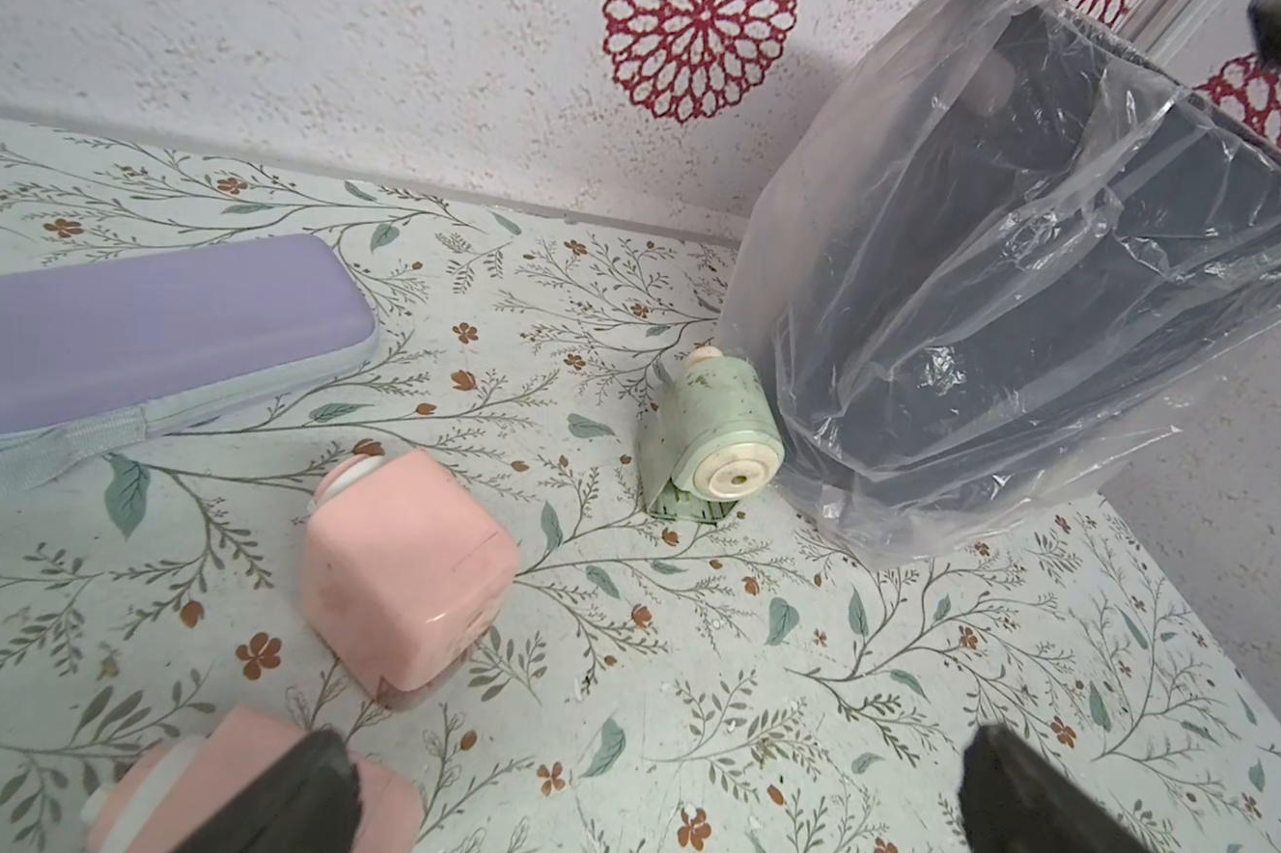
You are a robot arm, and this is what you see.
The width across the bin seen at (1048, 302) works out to 24.2 cm.
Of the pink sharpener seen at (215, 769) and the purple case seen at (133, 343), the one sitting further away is the purple case.
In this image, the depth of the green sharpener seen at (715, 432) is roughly 33.8 cm.
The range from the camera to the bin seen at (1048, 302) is 30.5 cm.
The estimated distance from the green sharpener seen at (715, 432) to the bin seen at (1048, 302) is 17.0 cm.
